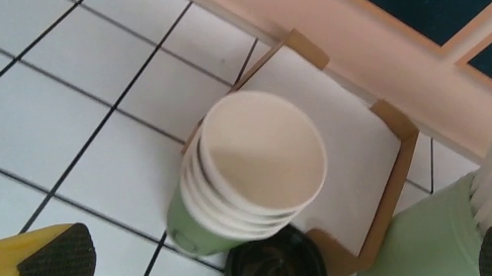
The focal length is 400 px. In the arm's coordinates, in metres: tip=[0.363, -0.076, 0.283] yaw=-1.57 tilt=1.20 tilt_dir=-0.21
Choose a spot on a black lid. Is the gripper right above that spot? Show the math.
Black lid: pixel (275, 275)
Where the gripper would land: below the image
Gap right in the image ≈ 0.124 m
Gap up in the image ≈ 0.070 m
Image right, in the arm's axes = (cos(yaw), sin(yaw)) = (cos(-1.57), sin(-1.57)) = (0.001, -1.000)
Image up, in the arm's axes = (-sin(yaw), cos(yaw)) = (1.000, 0.001)
Move = gap right × image right + gap up × image up = 0.124 × (0.001, -1.000) + 0.070 × (1.000, 0.001) = (0.070, -0.124) m
Target = tip + move = (0.363, -0.076) + (0.070, -0.124) = (0.433, -0.200) m
Length of the move = √(0.070² + (-0.124)²) = 0.142 m
Lined up (within 0.02 m)? 0.142 ≥ 0.02, so no
